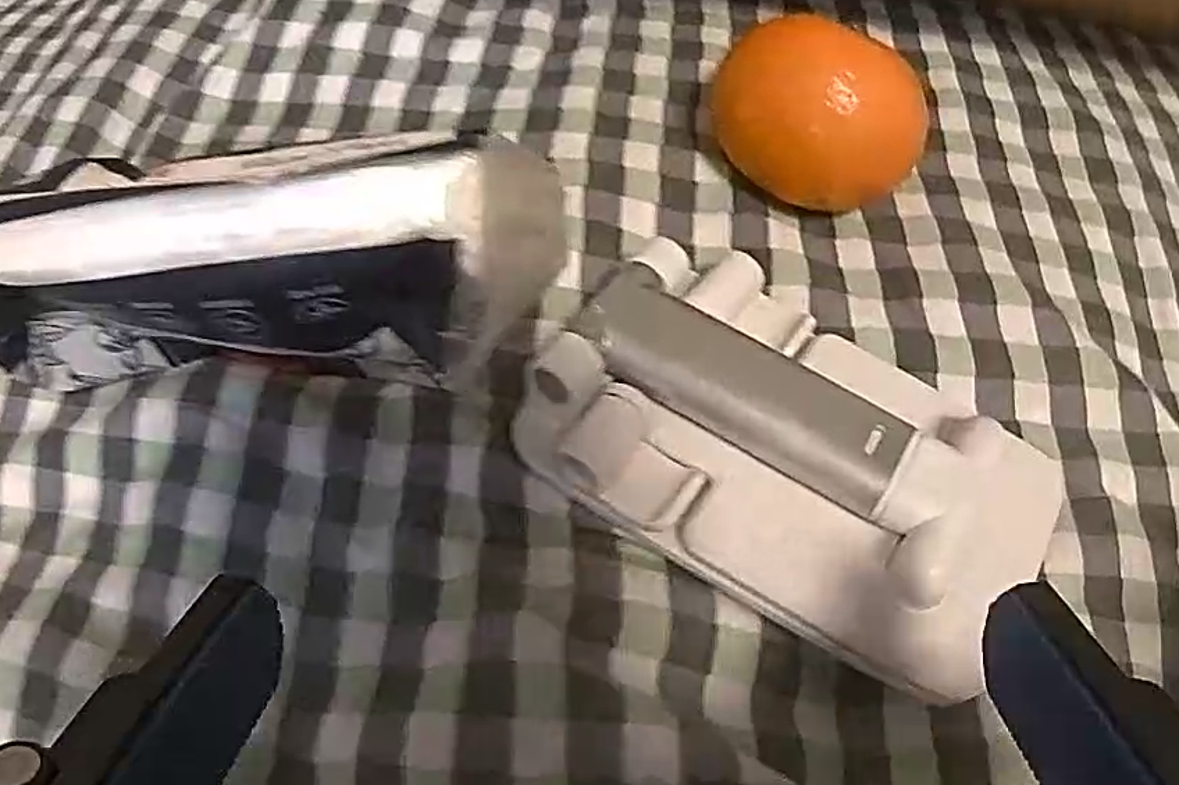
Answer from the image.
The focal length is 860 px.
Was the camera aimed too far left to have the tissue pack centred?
no
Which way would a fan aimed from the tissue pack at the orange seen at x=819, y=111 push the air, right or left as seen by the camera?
right
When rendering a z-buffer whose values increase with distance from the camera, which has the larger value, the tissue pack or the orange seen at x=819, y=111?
the orange
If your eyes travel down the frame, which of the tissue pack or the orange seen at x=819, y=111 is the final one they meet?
the tissue pack
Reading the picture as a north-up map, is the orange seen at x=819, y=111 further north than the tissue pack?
yes
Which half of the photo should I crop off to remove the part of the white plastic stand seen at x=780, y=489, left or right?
right
